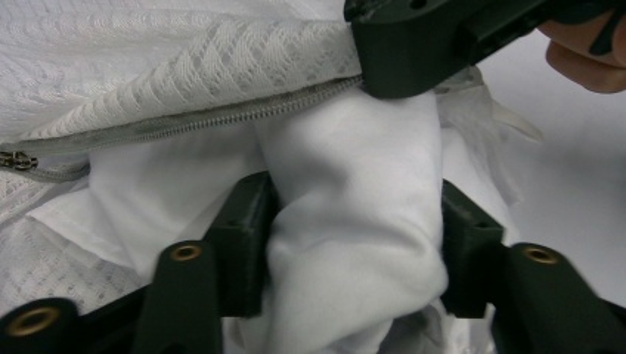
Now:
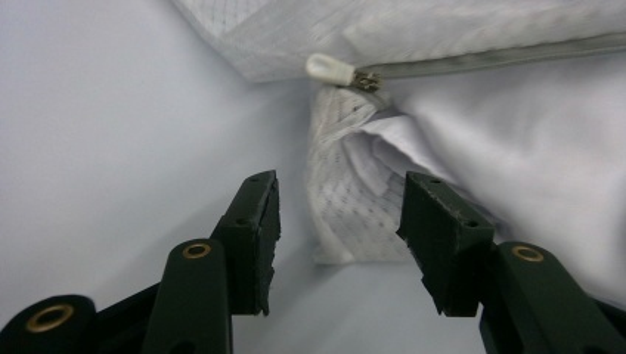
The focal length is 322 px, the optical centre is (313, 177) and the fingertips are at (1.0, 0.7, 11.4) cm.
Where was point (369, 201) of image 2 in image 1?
[75, 276]
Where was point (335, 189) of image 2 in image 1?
[31, 272]
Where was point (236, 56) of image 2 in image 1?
out of view
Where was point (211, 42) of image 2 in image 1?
out of view
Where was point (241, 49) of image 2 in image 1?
out of view
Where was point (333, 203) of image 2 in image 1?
[23, 289]
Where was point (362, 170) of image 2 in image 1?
[65, 248]
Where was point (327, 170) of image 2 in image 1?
[12, 254]
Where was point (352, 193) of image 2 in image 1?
[54, 272]
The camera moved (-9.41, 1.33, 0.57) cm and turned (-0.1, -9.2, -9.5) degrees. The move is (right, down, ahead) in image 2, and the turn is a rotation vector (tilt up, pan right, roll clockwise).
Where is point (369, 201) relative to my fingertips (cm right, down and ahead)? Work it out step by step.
In image 1: (75, 276)
Lens distortion: small
Without the rotation = (75, 276) rotated by (0.1, 9.2, 9.5) degrees = (136, 233)
Parallax in x = 136 − 369 = -233 px
Pixels from centre = 136 − 313 = -177 px
Depth = (focal length × move right − pixels from centre × move ahead) ÷ parallax = (322 × (-9.41) − (-177) × 0.57) ÷ (-233) = (-3030.02 − (-100.89)) ÷ (-233) = -2929.13 ÷ (-233) = 12.6 cm
Right of the camera = (x − centre x) × depth ÷ focal length = (369 − 313) × 12.6 ÷ 322 = 2.2 cm
Down from the camera = (y − centre y) × depth ÷ focal length = (201 − 177) × 12.6 ÷ 322 = 0.9 cm
From the fingertips = (right, down, depth) − fingertips = (2.2, 0.9, 12.6) − (1.0, 0.7, 11.4) = (1.2, 0.2, 1.2) cm
Would the fingertips close on that exact spot? maybe
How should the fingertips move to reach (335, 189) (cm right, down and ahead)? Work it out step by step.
In image 1: (31, 272)
Lens distortion: small
Without the rotation = (31, 272) rotated by (0.1, 9.2, 9.5) degrees = (102, 222)
Parallax in x = 102 − 335 = -233 px
Pixels from centre = 102 − 313 = -211 px
Depth = (focal length × move right − pixels from centre × move ahead) ÷ parallax = (322 × (-9.41) − (-211) × 0.57) ÷ (-233) = (-3030.02 − (-120.27)) ÷ (-233) = -2909.75 ÷ (-233) = 12.5 cm
Right of the camera = (x − centre x) × depth ÷ focal length = (335 − 313) × 12.5 ÷ 322 = 0.9 cm
Down from the camera = (y − centre y) × depth ÷ focal length = (189 − 177) × 12.5 ÷ 322 = 0.5 cm
From the fingertips = (right, down, depth) − fingertips = (0.9, 0.5, 12.5) − (1.0, 0.7, 11.4) = (-0.1, -0.2, 1.1) cm
Would the fingertips close on that exact spot? maybe
